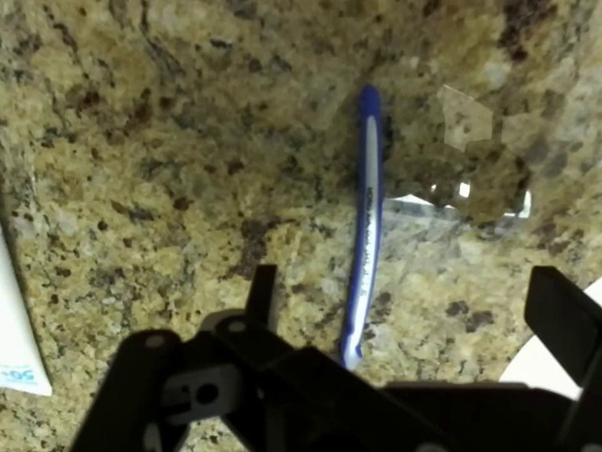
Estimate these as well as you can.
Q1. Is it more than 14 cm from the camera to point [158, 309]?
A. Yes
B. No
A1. A

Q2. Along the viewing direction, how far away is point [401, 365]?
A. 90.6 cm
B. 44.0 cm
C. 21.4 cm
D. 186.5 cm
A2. C

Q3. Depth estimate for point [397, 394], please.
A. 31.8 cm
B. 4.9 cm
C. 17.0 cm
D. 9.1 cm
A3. D

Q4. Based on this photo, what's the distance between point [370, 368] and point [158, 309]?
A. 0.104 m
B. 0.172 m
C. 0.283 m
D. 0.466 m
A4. A

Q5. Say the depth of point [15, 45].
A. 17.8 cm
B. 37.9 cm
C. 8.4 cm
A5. A

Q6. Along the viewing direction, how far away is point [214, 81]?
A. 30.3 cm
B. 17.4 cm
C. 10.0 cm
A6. B

